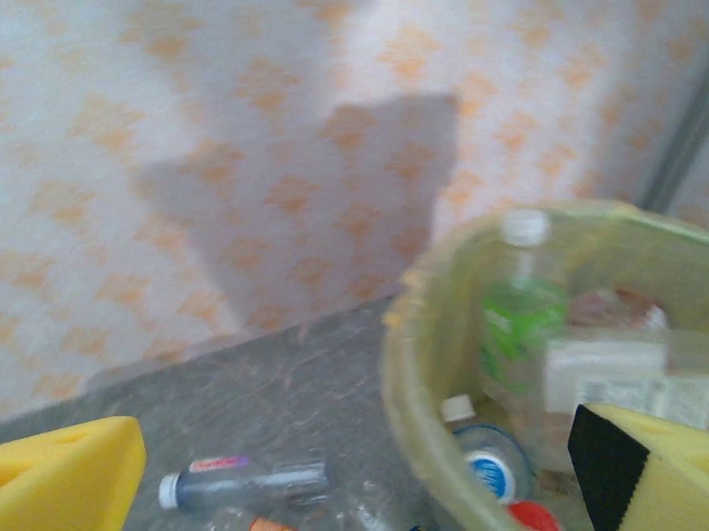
To push the bottle at pixel (219, 481) toward the white cap at pixel (525, 227), which side of the bottle at pixel (219, 481) does my hand go on, left or right, from the camera's view? Return JSON.
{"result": "left"}
From the camera's view, to catch the white cap at pixel (525, 227) before it topples sideways into the bottle at pixel (219, 481), put the support on its right or left side? Return JSON.
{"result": "left"}
